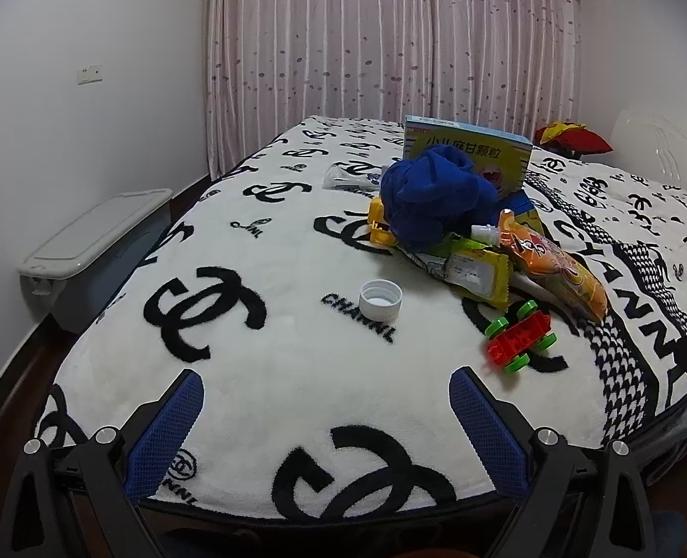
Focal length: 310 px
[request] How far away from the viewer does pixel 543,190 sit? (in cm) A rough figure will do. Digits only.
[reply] 62
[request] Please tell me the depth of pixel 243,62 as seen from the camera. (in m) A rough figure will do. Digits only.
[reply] 1.82
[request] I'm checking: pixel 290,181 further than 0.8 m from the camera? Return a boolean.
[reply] False
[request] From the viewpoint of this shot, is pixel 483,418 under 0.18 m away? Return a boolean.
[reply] True
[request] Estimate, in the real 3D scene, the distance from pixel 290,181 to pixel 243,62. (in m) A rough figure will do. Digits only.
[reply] 2.08
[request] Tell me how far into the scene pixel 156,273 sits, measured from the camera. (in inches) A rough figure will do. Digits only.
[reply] 11
